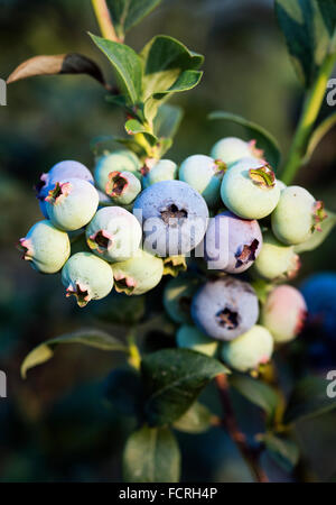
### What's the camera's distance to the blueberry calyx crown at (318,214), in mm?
164 mm

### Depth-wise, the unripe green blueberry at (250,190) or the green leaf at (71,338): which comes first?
the unripe green blueberry

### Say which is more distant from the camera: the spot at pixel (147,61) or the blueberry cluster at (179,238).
the spot at pixel (147,61)

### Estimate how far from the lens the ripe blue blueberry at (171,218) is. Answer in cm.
15.6 cm

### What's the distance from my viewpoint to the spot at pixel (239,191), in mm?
158 mm

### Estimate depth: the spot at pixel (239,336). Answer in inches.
7.2 in

